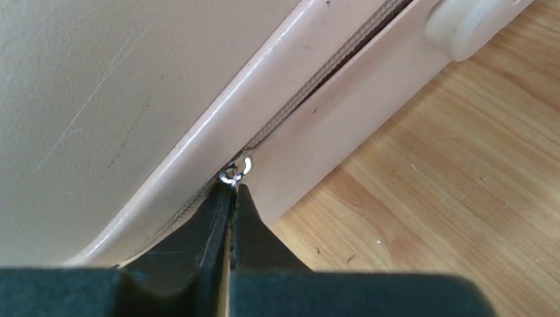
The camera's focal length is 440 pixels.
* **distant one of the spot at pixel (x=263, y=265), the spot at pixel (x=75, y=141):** the spot at pixel (x=75, y=141)
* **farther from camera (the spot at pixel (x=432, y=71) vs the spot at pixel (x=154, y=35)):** the spot at pixel (x=432, y=71)
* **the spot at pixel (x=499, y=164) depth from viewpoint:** 201 millimeters
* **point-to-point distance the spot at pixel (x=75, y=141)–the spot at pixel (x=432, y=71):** 157 millimeters
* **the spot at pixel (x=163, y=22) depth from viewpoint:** 104 millimeters
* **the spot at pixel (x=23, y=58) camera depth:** 95 millimeters
